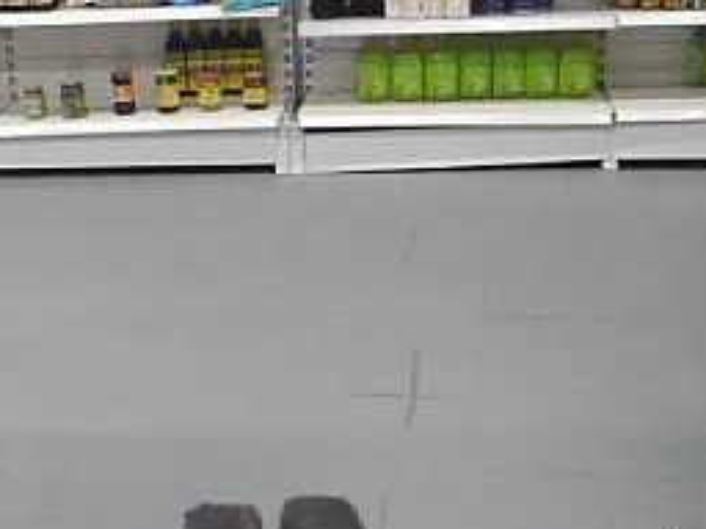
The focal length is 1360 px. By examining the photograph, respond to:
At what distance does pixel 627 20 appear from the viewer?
3.736m

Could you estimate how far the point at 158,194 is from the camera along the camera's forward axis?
3725mm

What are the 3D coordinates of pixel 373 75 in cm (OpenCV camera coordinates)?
(5.7, -54.4, 392.8)

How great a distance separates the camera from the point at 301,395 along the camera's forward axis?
2447 mm

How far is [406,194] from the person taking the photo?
3639mm

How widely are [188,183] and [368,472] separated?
5.898 feet

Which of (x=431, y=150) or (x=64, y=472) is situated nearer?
(x=64, y=472)

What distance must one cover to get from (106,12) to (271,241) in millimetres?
983

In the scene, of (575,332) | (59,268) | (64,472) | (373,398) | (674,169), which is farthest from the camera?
(674,169)

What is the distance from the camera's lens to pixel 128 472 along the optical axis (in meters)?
2.175

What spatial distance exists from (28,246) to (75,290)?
0.373m

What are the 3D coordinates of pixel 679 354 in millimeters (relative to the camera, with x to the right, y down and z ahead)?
(601, 167, 2579)

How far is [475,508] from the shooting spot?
2.057m

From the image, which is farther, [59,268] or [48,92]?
[48,92]

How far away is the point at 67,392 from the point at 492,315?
2.875 feet

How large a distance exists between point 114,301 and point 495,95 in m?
1.481

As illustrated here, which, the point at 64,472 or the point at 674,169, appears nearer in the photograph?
the point at 64,472

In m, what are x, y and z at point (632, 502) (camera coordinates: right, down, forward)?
(0.413, 0.356, 2.067)

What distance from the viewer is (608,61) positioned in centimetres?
398.8

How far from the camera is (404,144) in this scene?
382.5 centimetres

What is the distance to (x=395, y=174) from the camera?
3817mm

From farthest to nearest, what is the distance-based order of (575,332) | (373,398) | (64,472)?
(575,332), (373,398), (64,472)

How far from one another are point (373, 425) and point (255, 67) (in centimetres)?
184.4
